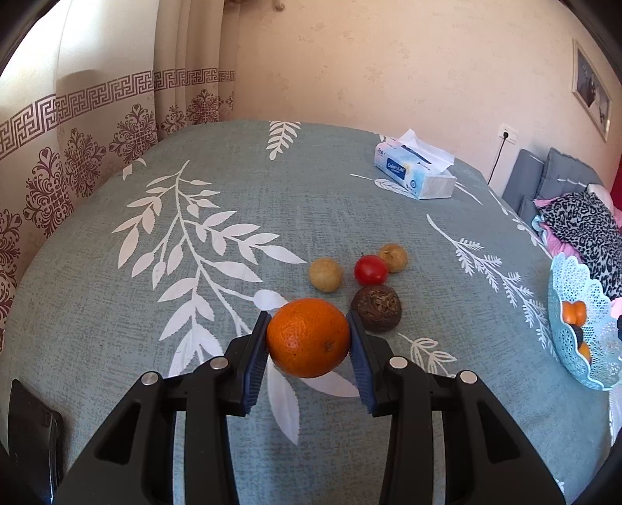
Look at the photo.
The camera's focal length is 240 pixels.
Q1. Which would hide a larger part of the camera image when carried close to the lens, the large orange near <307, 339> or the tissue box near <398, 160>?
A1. the tissue box

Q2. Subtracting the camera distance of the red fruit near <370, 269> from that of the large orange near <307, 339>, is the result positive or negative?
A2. negative

